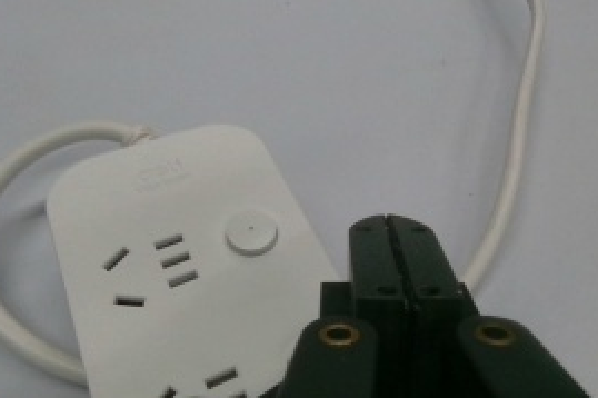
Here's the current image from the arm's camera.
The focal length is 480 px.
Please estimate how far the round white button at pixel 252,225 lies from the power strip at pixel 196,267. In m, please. 0.02 m.
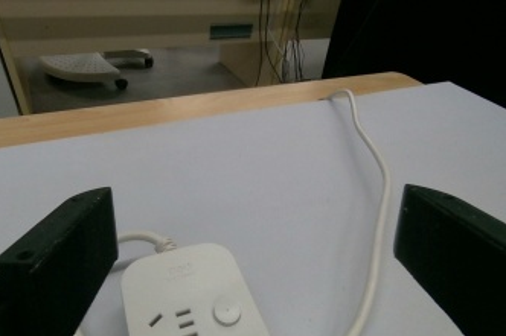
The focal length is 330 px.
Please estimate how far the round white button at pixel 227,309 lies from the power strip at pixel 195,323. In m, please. 0.02 m.
